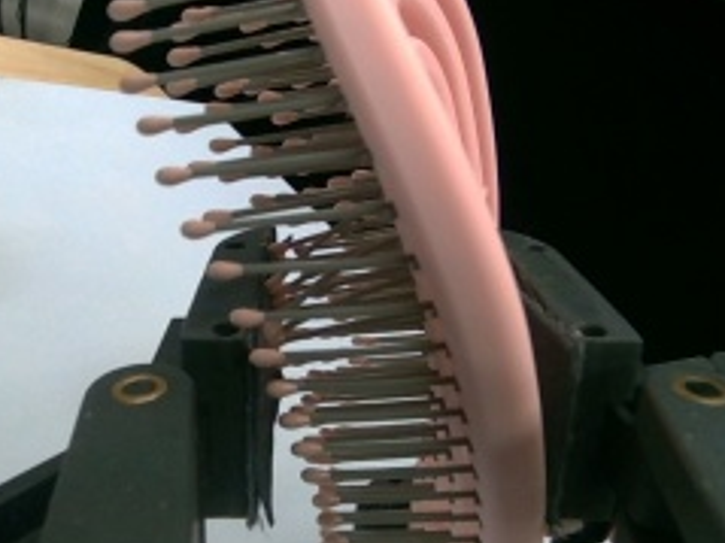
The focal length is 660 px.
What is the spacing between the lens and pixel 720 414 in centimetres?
7.0

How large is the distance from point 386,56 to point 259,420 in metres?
0.047

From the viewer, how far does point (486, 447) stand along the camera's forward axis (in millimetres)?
74

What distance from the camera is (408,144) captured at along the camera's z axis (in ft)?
0.220

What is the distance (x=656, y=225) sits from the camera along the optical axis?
1043 mm

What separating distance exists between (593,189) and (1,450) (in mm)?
1010

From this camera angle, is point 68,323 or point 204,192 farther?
point 204,192

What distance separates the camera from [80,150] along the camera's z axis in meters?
0.388

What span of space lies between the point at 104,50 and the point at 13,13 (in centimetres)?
38.8

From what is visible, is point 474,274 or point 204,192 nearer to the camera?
point 474,274

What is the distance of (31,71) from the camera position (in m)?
0.470

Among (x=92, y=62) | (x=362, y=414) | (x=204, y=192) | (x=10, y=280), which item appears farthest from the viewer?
(x=92, y=62)

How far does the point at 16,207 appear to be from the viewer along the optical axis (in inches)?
12.34

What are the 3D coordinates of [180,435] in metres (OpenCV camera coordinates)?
(-0.018, 0.016, 0.064)

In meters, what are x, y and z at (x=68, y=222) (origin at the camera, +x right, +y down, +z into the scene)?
(-0.153, -0.025, 0.329)

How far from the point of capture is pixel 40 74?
473 millimetres

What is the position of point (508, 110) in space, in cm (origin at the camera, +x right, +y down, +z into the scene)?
(24.5, -27.4, 113.2)

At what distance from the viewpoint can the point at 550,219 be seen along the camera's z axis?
111.8 centimetres

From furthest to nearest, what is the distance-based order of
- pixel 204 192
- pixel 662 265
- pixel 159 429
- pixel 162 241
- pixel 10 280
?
1. pixel 662 265
2. pixel 204 192
3. pixel 162 241
4. pixel 10 280
5. pixel 159 429

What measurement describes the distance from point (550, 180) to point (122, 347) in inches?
36.94

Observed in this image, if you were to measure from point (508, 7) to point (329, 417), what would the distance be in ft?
3.788

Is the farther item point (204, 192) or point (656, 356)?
point (656, 356)
